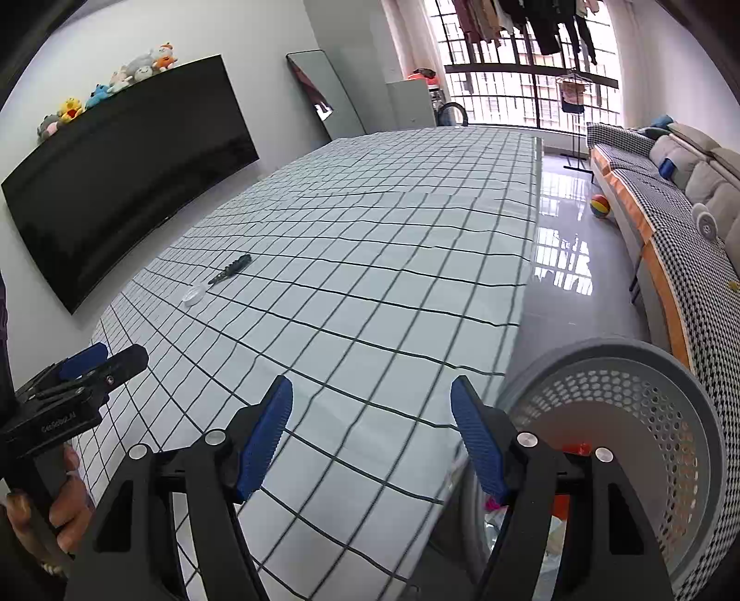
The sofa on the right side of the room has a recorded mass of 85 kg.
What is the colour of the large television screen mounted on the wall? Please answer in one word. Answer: Black
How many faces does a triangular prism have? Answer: Five faces
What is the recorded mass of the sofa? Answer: 85 kg
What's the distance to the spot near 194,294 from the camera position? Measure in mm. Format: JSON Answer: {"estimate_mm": 360}
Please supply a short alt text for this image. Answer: A gripper is held over a long table with a grid-patterned cover in a bright living room.
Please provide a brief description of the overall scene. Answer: The photo shows a bright living room with a long table under a grid-patterned cover, a wall-mounted television topped with plush toys, and a sofa along the right side. Clothes hang in front of a barred window at the far end. Gripper jaws appear in the foreground, beside a perforated basket.
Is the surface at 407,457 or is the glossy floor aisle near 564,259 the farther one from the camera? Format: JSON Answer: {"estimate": "glossy floor aisle near 564,259"}
